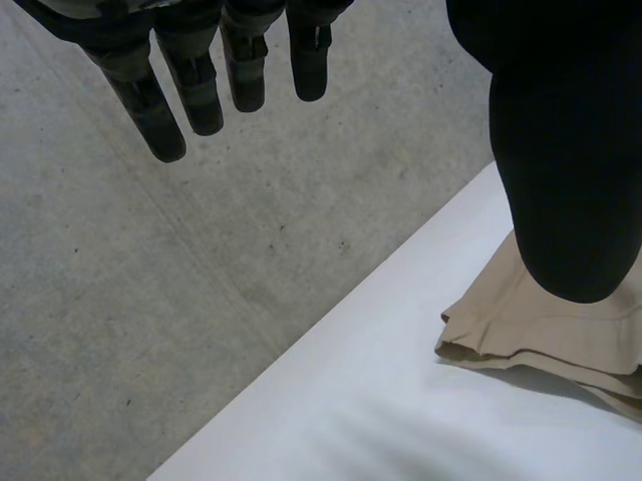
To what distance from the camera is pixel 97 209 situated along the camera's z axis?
575mm

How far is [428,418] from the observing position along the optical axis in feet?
0.943

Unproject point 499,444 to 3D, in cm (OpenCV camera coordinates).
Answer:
(10.4, 11.8, 23.0)

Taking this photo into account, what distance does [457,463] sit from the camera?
0.236 metres

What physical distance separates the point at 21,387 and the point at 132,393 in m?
0.134

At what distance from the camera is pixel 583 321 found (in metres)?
0.271

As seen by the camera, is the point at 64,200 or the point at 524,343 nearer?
the point at 524,343

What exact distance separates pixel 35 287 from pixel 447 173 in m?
0.766

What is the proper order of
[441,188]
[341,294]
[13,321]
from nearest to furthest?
[13,321] → [341,294] → [441,188]

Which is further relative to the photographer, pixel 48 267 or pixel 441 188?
pixel 441 188

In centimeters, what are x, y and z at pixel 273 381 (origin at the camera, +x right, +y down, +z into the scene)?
(-7.0, 19.9, 56.9)

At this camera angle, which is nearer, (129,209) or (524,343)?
(524,343)

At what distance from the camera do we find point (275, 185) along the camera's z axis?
0.691 meters

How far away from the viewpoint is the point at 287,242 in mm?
686

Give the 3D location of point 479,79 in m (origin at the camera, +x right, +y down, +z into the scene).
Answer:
(0.377, -0.393, 0.934)

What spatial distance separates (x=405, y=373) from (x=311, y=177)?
44.5 cm

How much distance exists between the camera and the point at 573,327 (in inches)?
10.68

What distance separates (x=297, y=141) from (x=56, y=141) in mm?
375

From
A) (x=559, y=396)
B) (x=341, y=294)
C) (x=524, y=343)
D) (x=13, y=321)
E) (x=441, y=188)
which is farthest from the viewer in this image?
(x=441, y=188)

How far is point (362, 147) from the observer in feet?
2.540

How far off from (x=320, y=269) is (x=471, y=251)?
279 millimetres

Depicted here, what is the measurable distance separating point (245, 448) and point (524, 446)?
0.312m

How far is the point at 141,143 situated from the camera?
2.012ft
